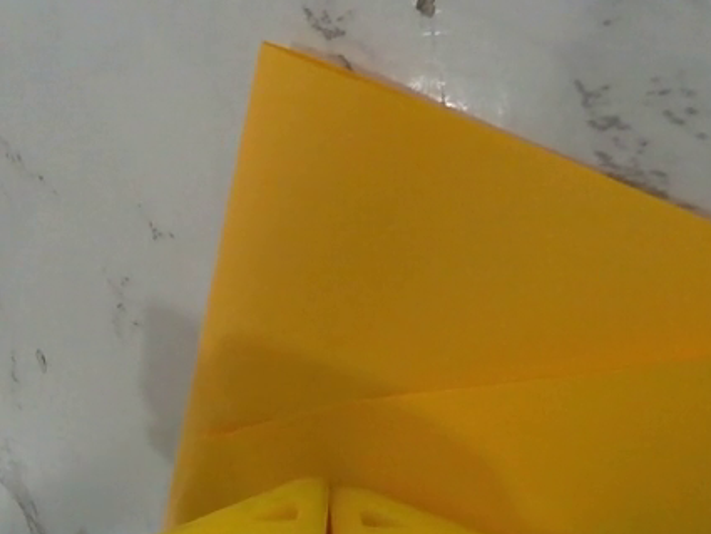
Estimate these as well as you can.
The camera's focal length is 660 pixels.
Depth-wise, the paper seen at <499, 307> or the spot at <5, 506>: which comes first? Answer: That's the paper seen at <499, 307>.
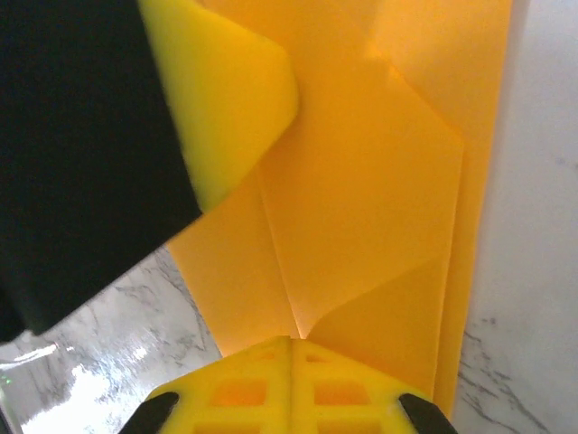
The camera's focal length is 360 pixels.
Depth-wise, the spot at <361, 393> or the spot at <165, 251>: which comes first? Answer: That's the spot at <361, 393>.
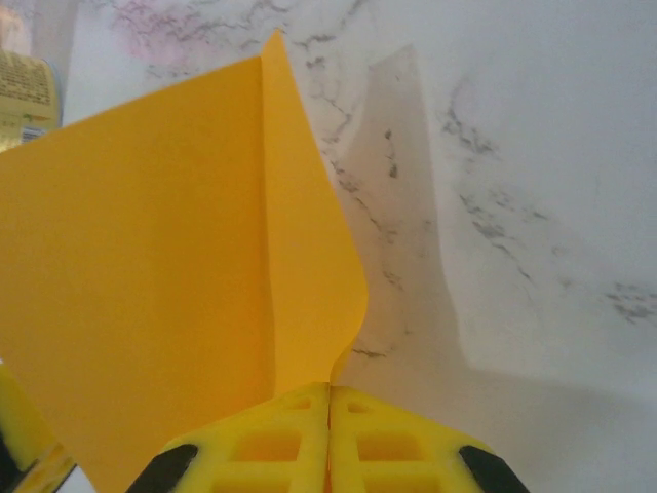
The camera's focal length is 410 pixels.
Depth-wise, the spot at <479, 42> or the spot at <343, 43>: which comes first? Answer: That's the spot at <479, 42>.
